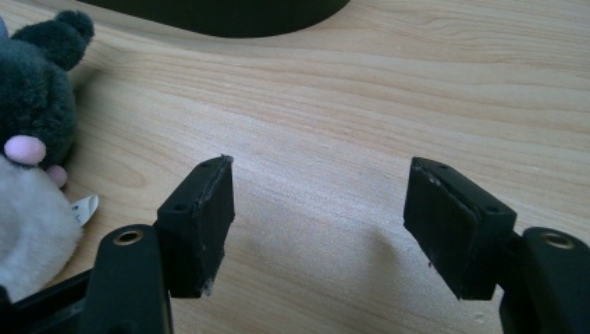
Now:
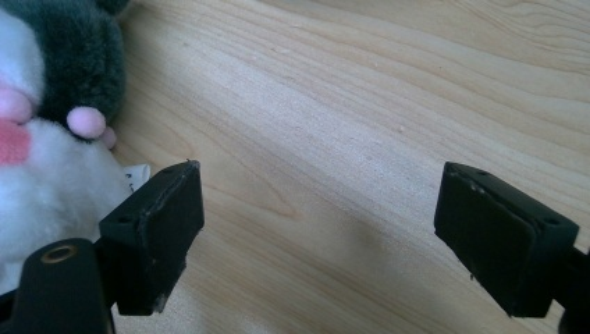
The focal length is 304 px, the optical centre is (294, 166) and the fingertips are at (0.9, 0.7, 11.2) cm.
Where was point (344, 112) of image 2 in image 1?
[289, 125]
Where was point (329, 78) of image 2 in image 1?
[271, 100]
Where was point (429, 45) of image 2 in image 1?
[360, 61]
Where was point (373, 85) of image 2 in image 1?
[314, 99]
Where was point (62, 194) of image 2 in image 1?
out of view
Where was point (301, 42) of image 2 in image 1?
[243, 76]
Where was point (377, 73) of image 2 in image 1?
[316, 89]
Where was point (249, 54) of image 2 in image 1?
[196, 93]
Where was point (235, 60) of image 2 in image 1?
[183, 99]
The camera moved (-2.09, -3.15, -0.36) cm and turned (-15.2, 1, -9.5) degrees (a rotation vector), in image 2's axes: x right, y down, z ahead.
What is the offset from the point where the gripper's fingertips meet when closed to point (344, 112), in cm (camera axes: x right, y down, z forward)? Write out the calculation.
Same point in image 1: (289, 125)
Lens distortion: small
Corrected for the turn = (289, 125) rotated by (15.2, -1, 9.5) degrees = (298, 37)
Shift in y = 37 - 112 = -75 px
Pixels from centre = 37 - 166 = -129 px
Depth = (focal length * move down - pixels from centre * move ahead) / shift = (304 * (-3.15) - (-129) * (-0.36)) / (-75) = (-957.6 - 46.44) / (-75) = -1004.04 / (-75) = 13.4 cm
Right of the camera = (x - centre x) * depth / focal length = (344 - 294) * 13.4 / 304 = 2.2 cm
Down from the camera = (y - centre y) * depth / focal length = (112 - 166) * 13.4 / 304 = -2.4 cm
From the fingertips = (right, down, depth) - fingertips = (2.2, -2.4, 13.4) - (0.9, 0.7, 11.2) = (1.3, -3.1, 2.2) cm
Between the fingers? no
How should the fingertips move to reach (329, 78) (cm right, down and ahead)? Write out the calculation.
Same point in image 1: (271, 100)
Lens distortion: small
Corrected for the turn = (271, 100) rotated by (15.2, -1, 9.5) degrees = (283, 4)
Shift in y = 4 - 78 = -74 px
Pixels from centre = 4 - 166 = -162 px
Depth = (focal length * move down - pixels from centre * move ahead) / shift = (304 * (-3.15) - (-162) * (-0.36)) / (-74) = (-957.6 - 58.32) / (-74) = -1015.92 / (-74) = 13.7 cm
Right of the camera = (x - centre x) * depth / focal length = (329 - 294) * 13.7 / 304 = 1.6 cm
Down from the camera = (y - centre y) * depth / focal length = (78 - 166) * 13.7 / 304 = -4.0 cm
From the fingertips = (right, down, depth) - fingertips = (1.6, -4.0, 13.7) - (0.9, 0.7, 11.2) = (0.7, -4.7, 2.5) cm
Between the fingers? no
